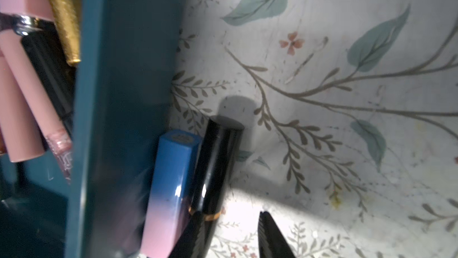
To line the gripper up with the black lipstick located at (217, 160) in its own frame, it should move 0.9 centimetres to the left and 2.5 centimetres up.
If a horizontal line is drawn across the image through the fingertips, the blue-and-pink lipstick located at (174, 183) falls above it.
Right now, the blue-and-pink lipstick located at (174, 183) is 3.7 centimetres from the gripper tips.
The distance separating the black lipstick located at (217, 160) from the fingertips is 3.0 centimetres.
